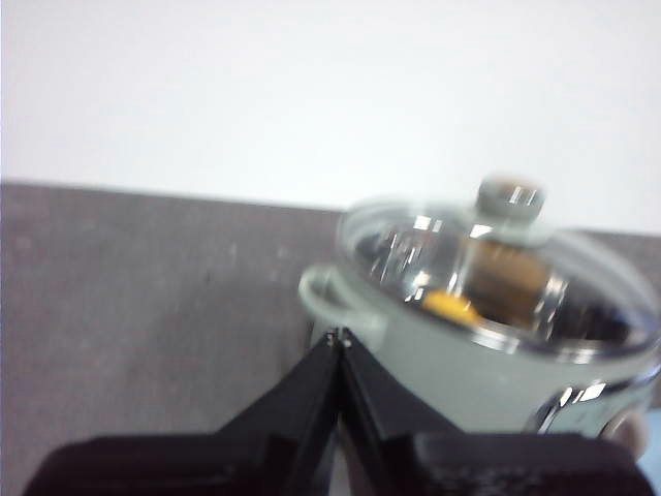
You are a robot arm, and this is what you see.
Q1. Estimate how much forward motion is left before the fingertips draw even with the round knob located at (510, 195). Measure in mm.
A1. 206 mm.

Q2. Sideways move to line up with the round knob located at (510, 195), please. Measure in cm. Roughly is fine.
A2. 12 cm to the right.

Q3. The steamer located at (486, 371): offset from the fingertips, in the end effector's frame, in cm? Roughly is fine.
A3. 8 cm to the right, 8 cm down, 11 cm forward.

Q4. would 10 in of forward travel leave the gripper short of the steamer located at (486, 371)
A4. No.

